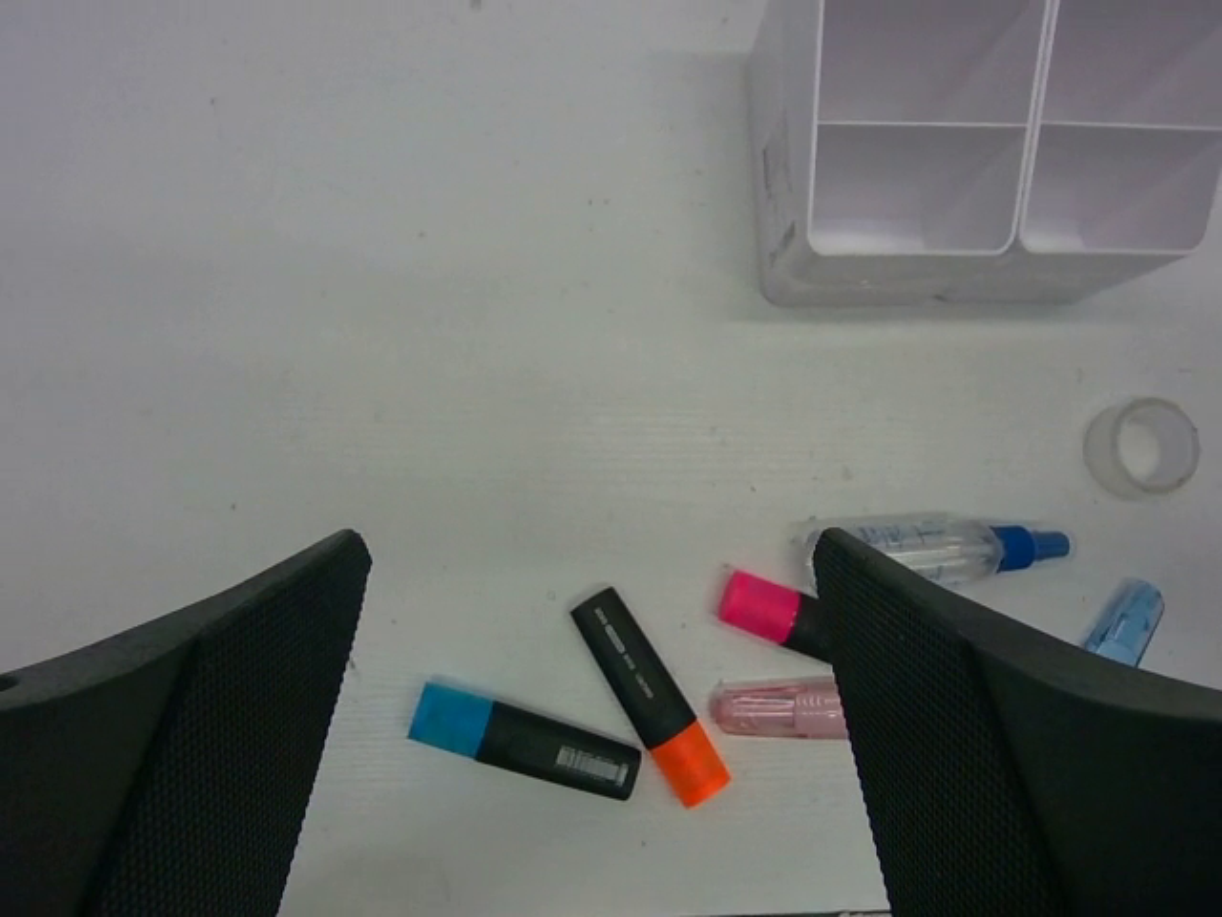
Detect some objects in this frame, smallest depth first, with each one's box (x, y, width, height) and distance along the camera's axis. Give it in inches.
- white compartment organizer: [748, 0, 474, 306], 12.7 in
- blue and black highlighter: [409, 680, 233, 120], 13.0 in
- orange and black highlighter: [571, 588, 160, 220], 13.3 in
- pink and black highlighter: [718, 569, 113, 94], 13.7 in
- pink plastic tube: [710, 676, 138, 63], 13.7 in
- clear bottle with blue cap: [804, 514, 269, 76], 13.8 in
- clear tape roll: [1085, 397, 114, 102], 15.5 in

